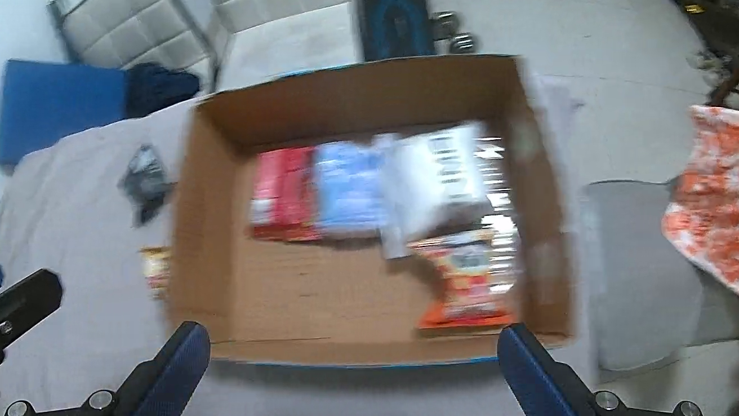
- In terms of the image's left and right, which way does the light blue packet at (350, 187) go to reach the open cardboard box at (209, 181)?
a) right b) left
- b
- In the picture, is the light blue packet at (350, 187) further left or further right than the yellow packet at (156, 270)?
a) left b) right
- b
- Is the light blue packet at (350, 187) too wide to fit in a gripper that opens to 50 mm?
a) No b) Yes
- b
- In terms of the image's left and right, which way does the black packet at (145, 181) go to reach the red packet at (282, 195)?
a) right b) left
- a
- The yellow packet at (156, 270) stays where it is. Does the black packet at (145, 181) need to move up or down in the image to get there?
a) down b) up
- a
